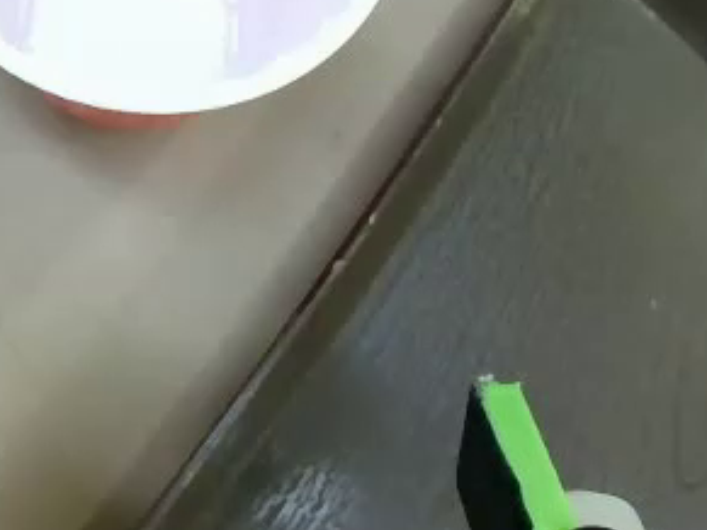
Report the depth value at the tray located at <589, 288>. Tell me briefly.
=> From the lens, the tray located at <589, 288> is about 28.2 centimetres away.
Report the depth value at the point at <334, 309>. Tell me briefly.
=> From the lens, the point at <334, 309> is about 25.3 centimetres away.
Report the depth value at the point at <445, 93>. Tell me briefly.
=> From the lens, the point at <445, 93> is about 24.8 centimetres away.
